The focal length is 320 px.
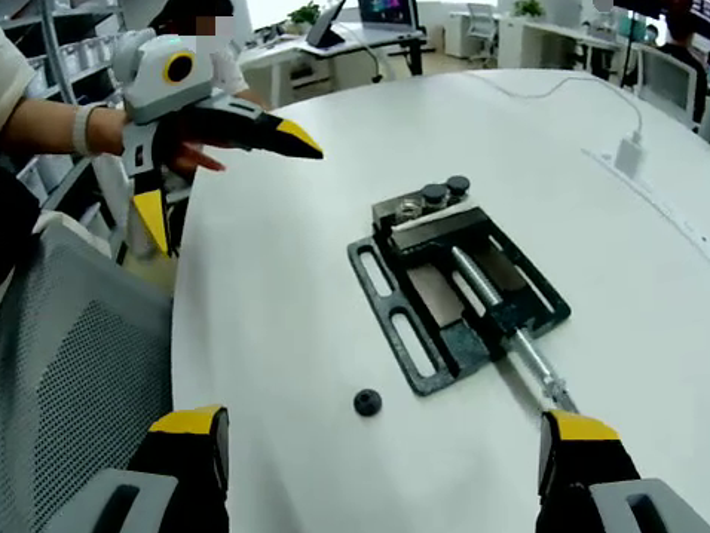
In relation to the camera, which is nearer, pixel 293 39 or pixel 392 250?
pixel 392 250

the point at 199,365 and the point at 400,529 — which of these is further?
the point at 199,365

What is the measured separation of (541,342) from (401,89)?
59.0 cm

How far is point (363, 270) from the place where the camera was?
26.2 centimetres

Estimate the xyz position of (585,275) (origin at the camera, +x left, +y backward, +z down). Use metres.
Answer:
(-0.203, -0.224, 0.008)

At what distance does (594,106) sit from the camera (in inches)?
19.30

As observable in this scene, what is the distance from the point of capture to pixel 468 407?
0.18 metres

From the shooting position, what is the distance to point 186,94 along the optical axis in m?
0.21

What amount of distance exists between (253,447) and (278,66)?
7.148 feet

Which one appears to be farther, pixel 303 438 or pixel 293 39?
pixel 293 39

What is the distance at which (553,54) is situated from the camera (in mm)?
2589

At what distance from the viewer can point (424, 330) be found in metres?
0.21

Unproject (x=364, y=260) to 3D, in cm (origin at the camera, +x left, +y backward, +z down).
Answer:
(-0.8, -27.5, -0.5)

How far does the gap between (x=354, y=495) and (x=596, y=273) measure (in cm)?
26.3

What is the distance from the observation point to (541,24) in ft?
7.34

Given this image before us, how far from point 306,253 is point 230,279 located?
0.08 m

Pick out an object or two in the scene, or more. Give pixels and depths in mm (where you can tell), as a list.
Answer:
- mesh chair (49,379)
- stopper (367,404): 180 mm
- vise (409,334): 220 mm

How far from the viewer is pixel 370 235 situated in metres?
0.30
